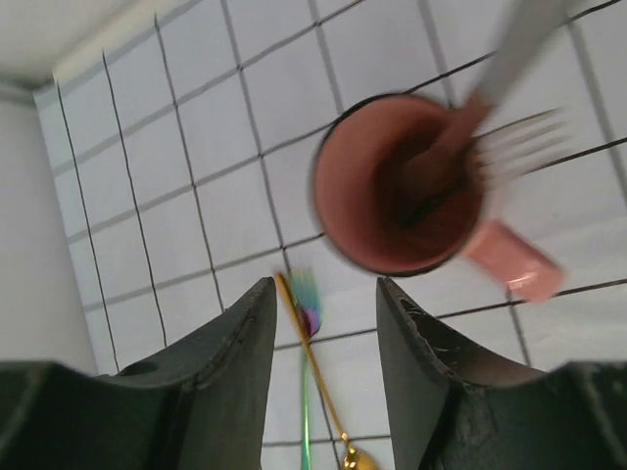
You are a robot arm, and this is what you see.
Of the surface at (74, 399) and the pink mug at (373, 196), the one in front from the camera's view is the surface at (74, 399).
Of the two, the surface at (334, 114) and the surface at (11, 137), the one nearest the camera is the surface at (334, 114).
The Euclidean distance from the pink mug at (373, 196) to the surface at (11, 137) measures 48.9 cm.
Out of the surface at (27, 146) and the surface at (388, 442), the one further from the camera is the surface at (27, 146).
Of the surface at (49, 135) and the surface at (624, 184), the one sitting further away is the surface at (49, 135).
